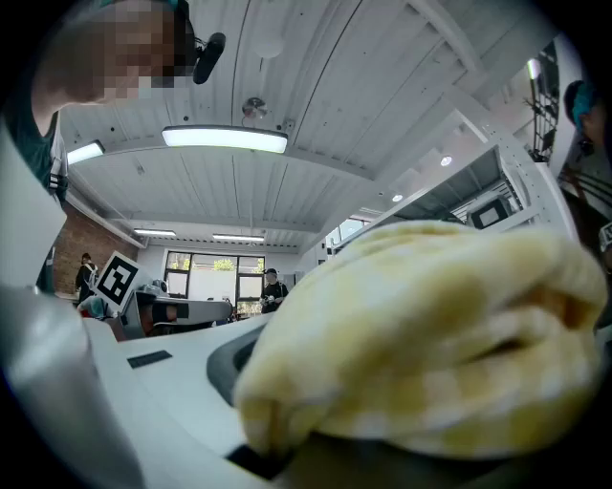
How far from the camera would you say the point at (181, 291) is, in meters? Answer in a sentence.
The point at (181, 291) is at a depth of 3.646 meters.

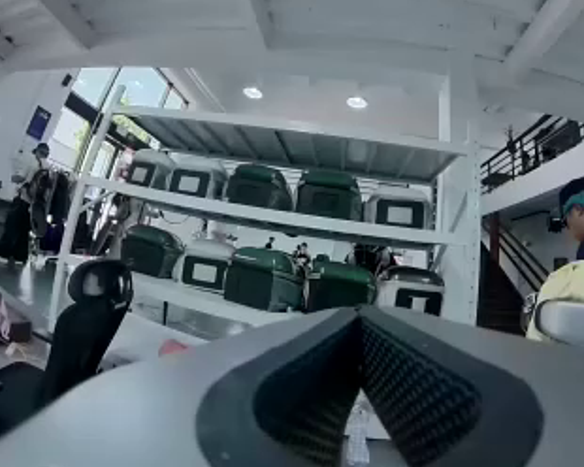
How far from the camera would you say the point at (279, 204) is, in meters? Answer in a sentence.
The point at (279, 204) is at a depth of 1.421 meters.

